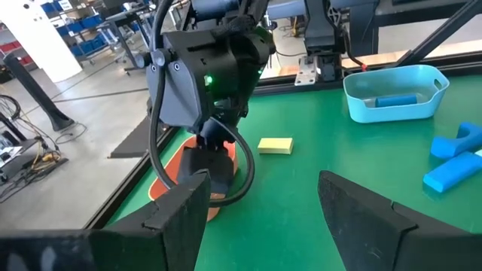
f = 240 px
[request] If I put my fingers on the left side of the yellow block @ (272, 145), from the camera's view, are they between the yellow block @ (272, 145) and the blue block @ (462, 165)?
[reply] No.
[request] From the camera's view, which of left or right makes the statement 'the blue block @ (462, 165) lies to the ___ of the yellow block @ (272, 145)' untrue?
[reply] Left.
